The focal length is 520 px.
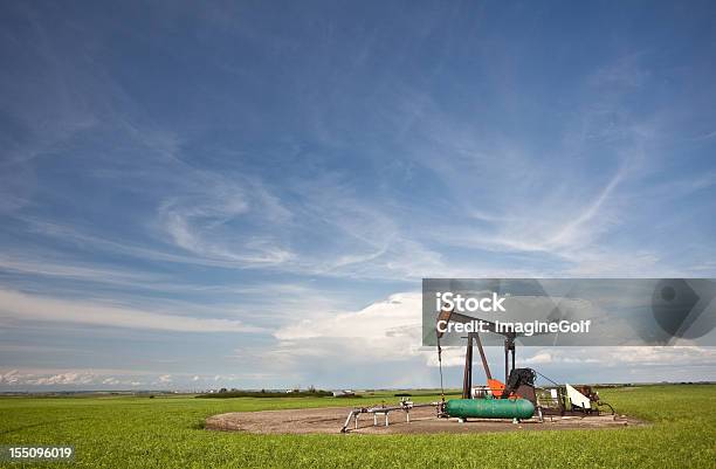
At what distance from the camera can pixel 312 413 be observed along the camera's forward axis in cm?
4459

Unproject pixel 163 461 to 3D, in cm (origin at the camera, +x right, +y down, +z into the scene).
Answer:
(-604, 704, 1611)

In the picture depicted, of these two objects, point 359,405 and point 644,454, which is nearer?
point 644,454

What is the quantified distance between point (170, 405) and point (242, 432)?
1757 inches

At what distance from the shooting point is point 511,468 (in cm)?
1422

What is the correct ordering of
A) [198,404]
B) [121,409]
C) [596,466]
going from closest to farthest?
[596,466] < [121,409] < [198,404]

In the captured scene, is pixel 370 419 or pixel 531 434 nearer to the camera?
pixel 531 434

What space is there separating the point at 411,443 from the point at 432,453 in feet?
8.53

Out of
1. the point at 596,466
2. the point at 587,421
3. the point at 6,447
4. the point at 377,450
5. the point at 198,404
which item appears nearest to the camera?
the point at 596,466

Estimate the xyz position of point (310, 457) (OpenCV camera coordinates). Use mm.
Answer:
(-1479, 6974, 16203)

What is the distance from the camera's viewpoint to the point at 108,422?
33344 mm

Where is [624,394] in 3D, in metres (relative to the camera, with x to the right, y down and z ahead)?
(39.28, 23.66, 76.62)

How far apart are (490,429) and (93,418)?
2946cm

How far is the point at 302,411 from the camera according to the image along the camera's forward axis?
4878 cm

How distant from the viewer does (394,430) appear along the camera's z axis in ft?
90.1

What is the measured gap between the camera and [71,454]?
18.0m

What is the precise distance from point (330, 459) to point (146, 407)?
51089mm

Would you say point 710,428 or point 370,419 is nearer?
point 710,428

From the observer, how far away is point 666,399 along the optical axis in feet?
182

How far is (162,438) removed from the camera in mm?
23203

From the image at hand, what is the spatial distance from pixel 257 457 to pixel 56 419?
30.3 metres

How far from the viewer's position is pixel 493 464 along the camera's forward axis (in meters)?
14.7

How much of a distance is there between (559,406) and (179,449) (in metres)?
29.2
